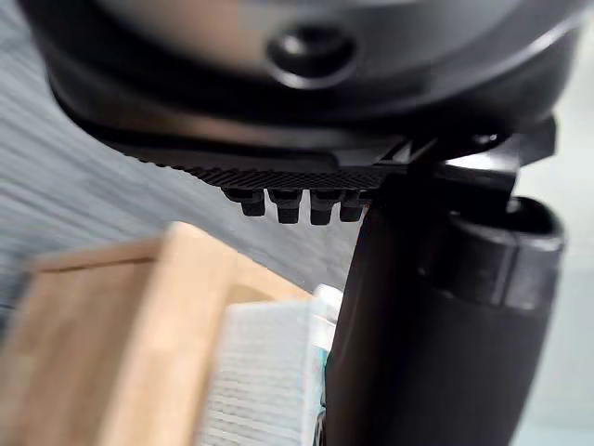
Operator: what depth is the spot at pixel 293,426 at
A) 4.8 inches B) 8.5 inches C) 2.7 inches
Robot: B
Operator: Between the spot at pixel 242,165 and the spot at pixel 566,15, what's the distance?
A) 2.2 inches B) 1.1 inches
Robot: A
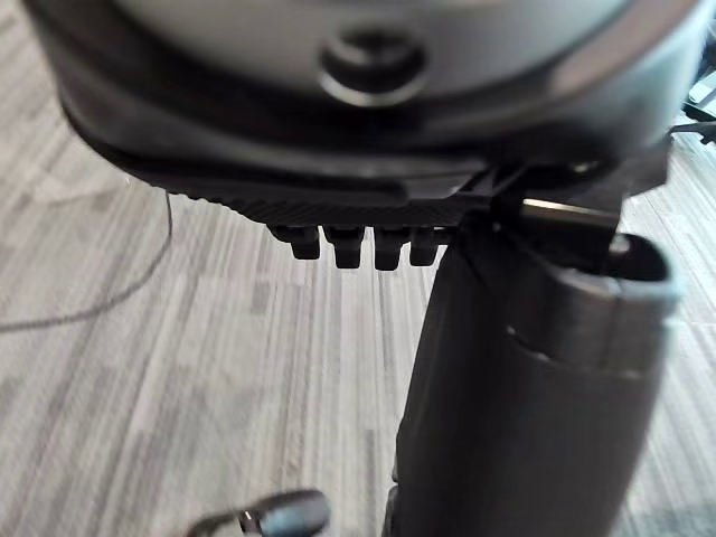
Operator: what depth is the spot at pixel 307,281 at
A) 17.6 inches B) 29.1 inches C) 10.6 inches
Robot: B
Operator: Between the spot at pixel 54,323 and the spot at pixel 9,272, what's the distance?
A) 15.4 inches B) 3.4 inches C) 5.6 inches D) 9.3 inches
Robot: C
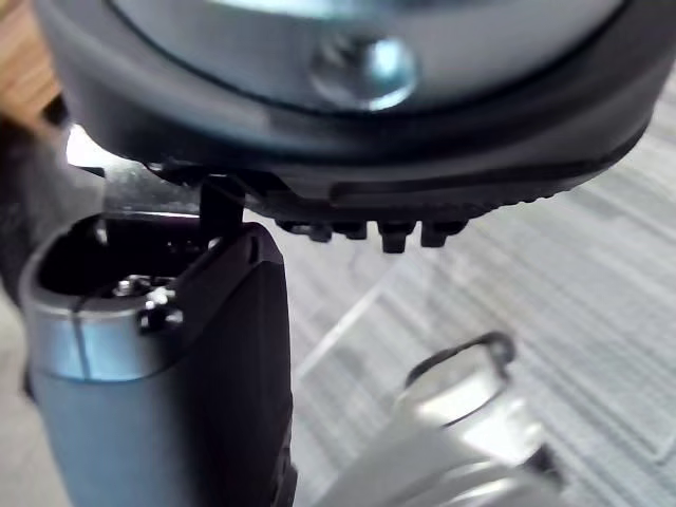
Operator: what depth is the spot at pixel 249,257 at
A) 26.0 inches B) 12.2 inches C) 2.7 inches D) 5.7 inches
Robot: C
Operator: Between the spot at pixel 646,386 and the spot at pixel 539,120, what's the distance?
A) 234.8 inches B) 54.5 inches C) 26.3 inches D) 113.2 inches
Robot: C
